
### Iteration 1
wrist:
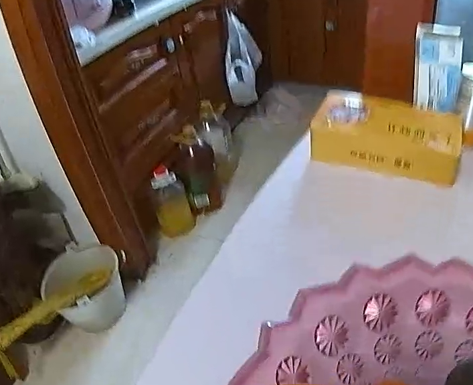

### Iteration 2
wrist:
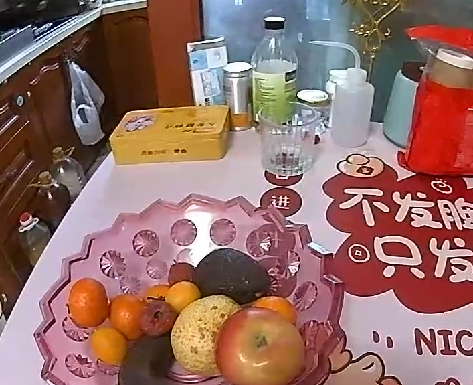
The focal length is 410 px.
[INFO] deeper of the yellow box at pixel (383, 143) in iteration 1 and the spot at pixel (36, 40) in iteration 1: The spot at pixel (36, 40) in iteration 1.
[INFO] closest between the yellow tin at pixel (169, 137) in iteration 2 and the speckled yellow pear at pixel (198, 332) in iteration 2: The speckled yellow pear.
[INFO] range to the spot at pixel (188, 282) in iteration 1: 132.5 centimetres.
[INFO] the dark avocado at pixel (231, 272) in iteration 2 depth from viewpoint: 36.6 centimetres.
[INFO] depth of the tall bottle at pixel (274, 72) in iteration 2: 62.9 centimetres.
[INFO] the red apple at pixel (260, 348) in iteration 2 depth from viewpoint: 27.3 centimetres.
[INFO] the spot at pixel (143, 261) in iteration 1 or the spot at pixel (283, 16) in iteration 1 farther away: The spot at pixel (283, 16) in iteration 1.
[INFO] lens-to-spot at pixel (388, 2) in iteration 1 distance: 50.8 centimetres.
